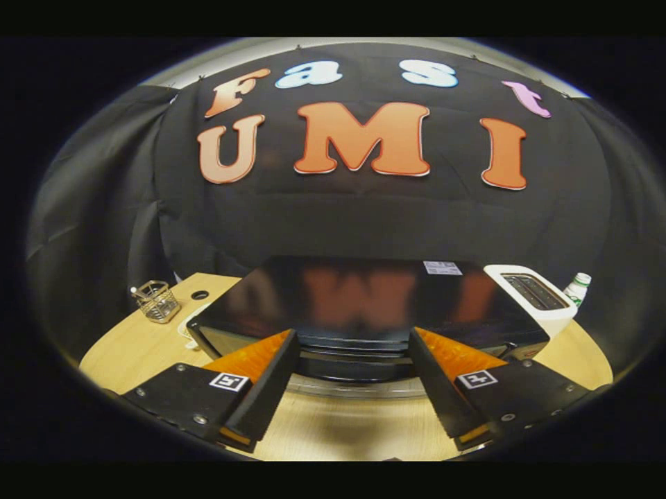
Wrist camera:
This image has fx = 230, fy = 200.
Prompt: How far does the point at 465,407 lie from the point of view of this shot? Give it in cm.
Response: around 5.3 cm

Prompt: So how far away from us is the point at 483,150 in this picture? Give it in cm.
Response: around 54.4 cm

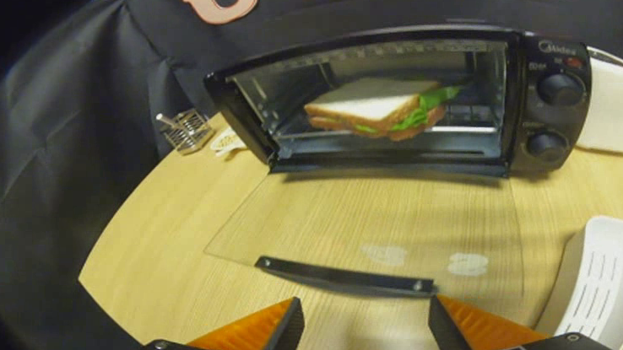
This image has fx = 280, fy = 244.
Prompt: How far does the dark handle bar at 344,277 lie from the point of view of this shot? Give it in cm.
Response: around 23.8 cm

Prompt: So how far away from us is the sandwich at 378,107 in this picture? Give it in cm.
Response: around 25.1 cm

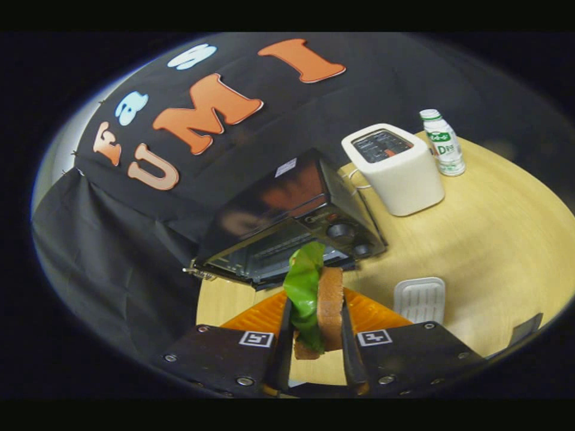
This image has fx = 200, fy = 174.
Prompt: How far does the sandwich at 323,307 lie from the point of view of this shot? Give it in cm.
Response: around 10.1 cm

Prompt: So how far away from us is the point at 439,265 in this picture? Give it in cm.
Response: around 22.6 cm

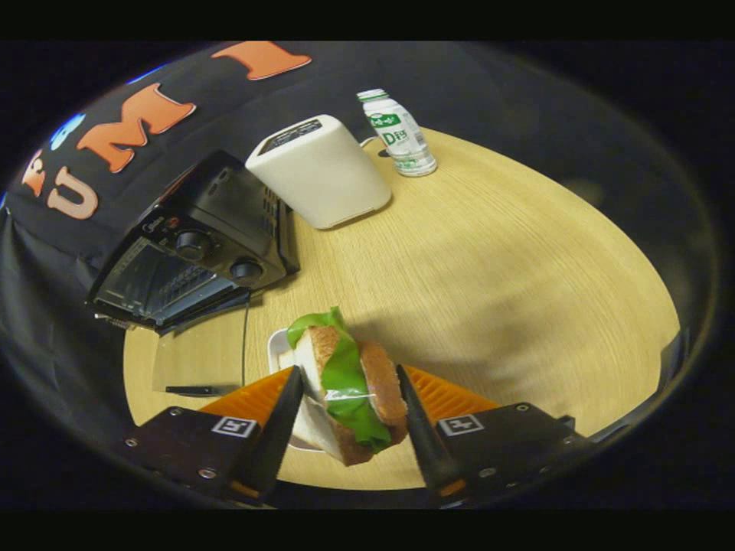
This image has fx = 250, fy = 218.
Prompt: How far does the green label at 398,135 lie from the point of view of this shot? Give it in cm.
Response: around 26.3 cm

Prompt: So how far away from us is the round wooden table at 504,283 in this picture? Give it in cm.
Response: around 21.4 cm

